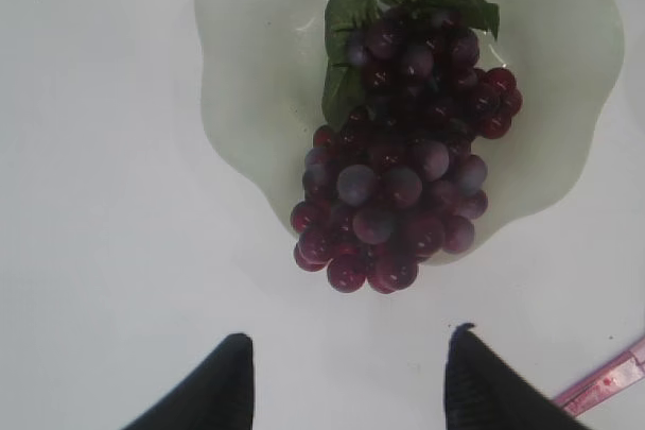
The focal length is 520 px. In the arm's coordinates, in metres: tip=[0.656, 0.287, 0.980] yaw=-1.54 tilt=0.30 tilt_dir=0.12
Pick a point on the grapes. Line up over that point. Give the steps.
Grapes: pixel (398, 174)
Spot straight below the gripper: (352, 283)
Gap right in the image ~ 0.020 m
Gap up in the image ~ 0.049 m
Image right, in the arm's axes = (cos(yaw), sin(yaw)) = (cos(-1.54), sin(-1.54)) = (0.031, -1.000)
Image up, in the arm's axes = (-sin(yaw), cos(yaw)) = (1.000, 0.031)
Move = gap right * image right + gap up * image up = 0.020 * (0.031, -1.000) + 0.049 * (1.000, 0.031) = (0.050, -0.018) m
Goal = tip + move = (0.656, 0.287) + (0.050, -0.018) = (0.706, 0.269) m
Distance to move = sqrt(0.050**2 + (-0.018)**2) = 0.053 m
Lined up before moving (within 0.02 m)? 0.053 >= 0.02, so no
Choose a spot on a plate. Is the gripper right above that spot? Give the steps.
Plate: pixel (244, 90)
Spot straight below the gripper: (352, 283)
Gap right in the image ~ -0.060 m
Gap up in the image ~ 0.097 m
Image right, in the arm's axes = (cos(yaw), sin(yaw)) = (cos(-1.54), sin(-1.54)) = (0.031, -1.000)
Image up, in the arm's axes = (-sin(yaw), cos(yaw)) = (1.000, 0.031)
Move = gap right * image right + gap up * image up = -0.060 * (0.031, -1.000) + 0.097 * (1.000, 0.031) = (0.095, 0.063) m
Goal = tip + move = (0.656, 0.287) + (0.095, 0.063) = (0.751, 0.350) m
Distance to move = sqrt(0.095**2 + 0.063**2) = 0.114 m
Lined up (within 0.02 m)? 0.114 >= 0.02, so no
